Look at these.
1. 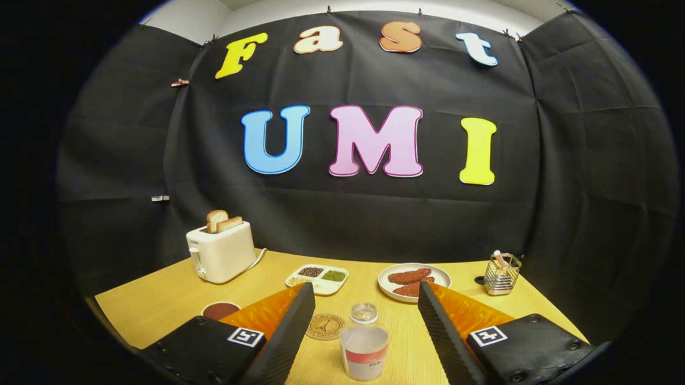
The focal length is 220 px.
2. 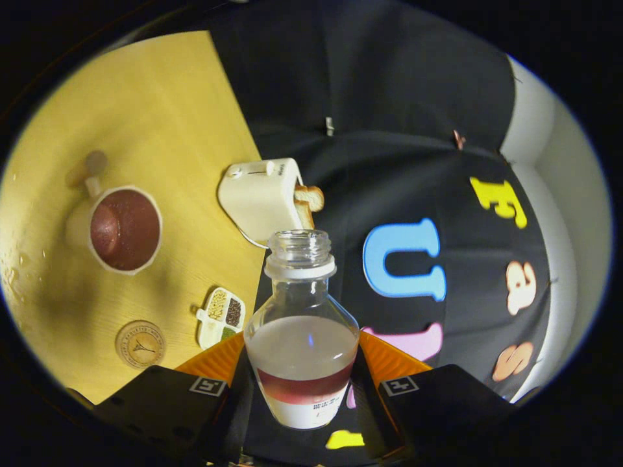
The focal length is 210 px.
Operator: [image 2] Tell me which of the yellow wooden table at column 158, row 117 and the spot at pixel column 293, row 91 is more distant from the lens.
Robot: The spot at pixel column 293, row 91 is further away.
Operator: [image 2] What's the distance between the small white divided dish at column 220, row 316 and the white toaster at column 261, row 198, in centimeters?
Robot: That's roughly 27.4 centimeters.
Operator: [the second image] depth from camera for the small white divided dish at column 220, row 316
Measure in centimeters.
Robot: The small white divided dish at column 220, row 316 sits about 35.2 centimeters away.
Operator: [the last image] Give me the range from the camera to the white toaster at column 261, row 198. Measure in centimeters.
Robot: About 39.0 centimeters from the camera.
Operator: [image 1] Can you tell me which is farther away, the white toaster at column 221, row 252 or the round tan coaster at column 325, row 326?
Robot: That would be the white toaster.
